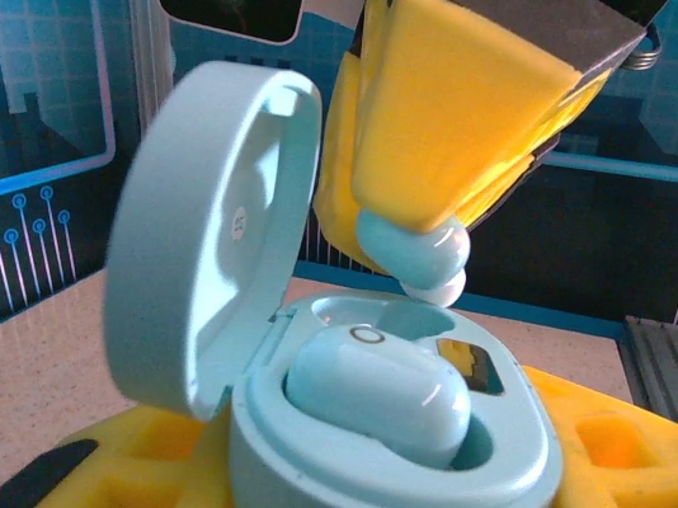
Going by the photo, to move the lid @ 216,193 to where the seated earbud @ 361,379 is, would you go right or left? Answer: right
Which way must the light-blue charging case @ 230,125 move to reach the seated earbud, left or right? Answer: right
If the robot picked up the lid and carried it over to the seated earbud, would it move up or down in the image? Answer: down
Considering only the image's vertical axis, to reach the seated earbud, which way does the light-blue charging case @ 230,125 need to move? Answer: down
